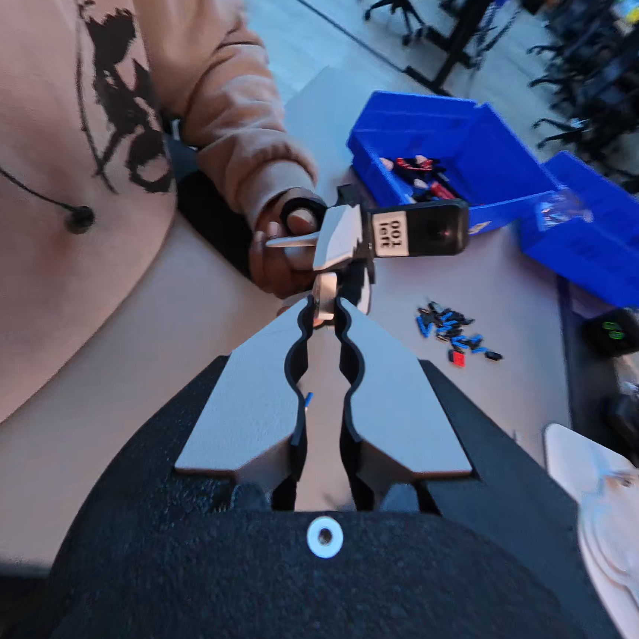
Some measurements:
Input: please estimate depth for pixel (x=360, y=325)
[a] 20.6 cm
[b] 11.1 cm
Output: [b]
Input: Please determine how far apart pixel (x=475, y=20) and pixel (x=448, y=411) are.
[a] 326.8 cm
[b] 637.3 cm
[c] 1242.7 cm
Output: [a]
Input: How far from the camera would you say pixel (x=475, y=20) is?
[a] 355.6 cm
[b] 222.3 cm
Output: [b]
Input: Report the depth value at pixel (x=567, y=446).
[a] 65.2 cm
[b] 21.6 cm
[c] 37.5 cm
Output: [c]
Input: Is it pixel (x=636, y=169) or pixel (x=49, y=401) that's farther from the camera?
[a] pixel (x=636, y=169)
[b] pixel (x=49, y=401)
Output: [a]
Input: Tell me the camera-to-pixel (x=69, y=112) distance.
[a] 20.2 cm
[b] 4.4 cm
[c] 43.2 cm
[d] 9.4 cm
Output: [a]
